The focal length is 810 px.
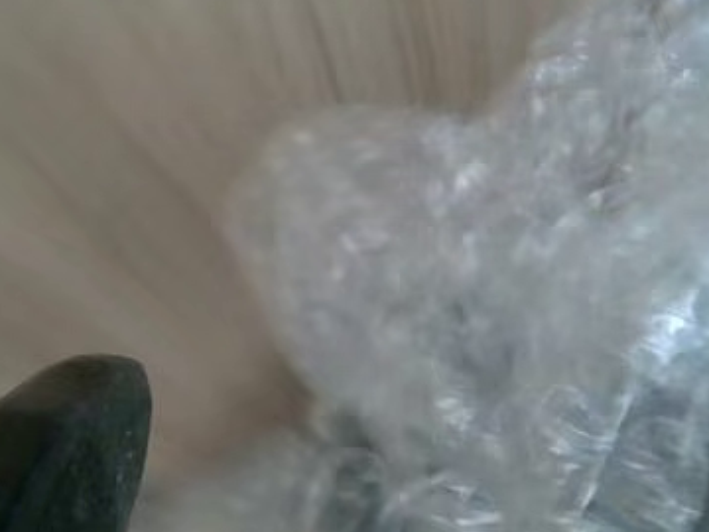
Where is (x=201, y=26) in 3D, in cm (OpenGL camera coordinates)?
(-5.3, 8.3, -28.5)

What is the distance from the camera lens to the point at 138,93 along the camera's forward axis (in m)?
0.301

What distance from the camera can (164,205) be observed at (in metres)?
0.364

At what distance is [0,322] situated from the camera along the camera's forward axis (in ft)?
1.318

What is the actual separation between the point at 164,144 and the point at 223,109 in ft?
0.096

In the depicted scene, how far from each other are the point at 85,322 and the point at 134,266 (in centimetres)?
5.5

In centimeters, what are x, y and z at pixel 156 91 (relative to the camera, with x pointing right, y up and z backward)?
(-7.4, 6.5, -30.3)

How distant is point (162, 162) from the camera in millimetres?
338

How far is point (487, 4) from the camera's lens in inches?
12.80

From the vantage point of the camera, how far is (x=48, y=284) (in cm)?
38.9

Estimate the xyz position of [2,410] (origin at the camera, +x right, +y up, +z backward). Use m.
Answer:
(-0.034, -0.014, -0.076)

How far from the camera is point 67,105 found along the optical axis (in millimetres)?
294

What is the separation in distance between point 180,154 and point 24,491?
285 mm

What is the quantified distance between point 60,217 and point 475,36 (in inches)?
7.55

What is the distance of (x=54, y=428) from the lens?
0.072 m

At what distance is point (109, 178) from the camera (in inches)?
13.23
